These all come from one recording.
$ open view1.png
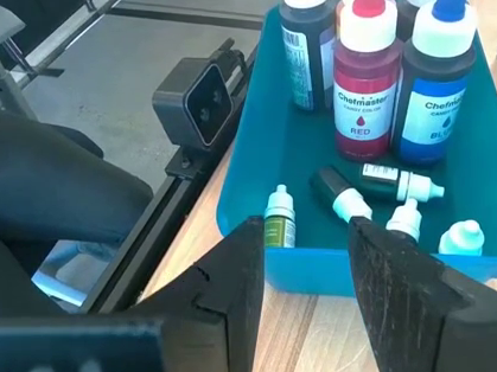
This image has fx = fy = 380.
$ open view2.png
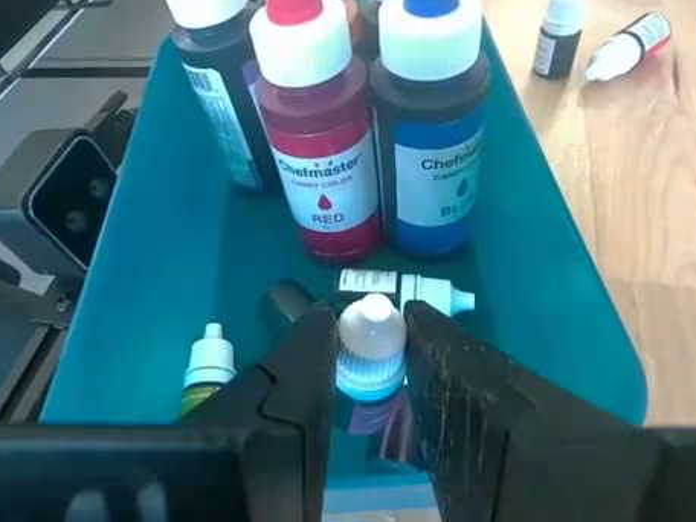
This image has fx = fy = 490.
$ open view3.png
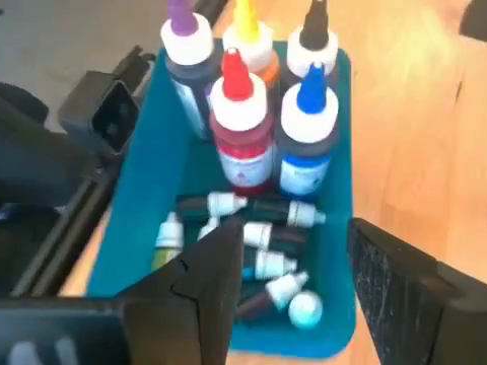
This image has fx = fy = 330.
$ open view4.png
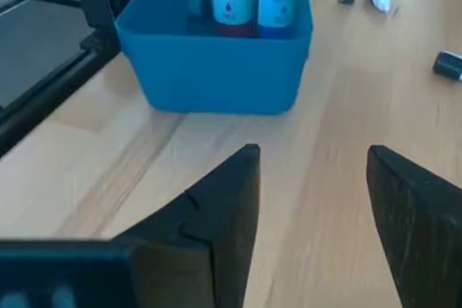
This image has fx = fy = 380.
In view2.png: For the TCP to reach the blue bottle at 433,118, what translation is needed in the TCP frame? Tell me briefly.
Approximately 0.019 m right, 0.041 m up and 0.045 m forward.

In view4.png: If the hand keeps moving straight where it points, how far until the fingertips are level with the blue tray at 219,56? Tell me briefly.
0.138 m.

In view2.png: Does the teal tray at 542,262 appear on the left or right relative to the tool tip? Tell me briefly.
Easy: right.

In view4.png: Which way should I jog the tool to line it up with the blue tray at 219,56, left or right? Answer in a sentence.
For the blue tray at 219,56, it's left.

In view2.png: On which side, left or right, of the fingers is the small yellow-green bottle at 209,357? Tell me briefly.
left

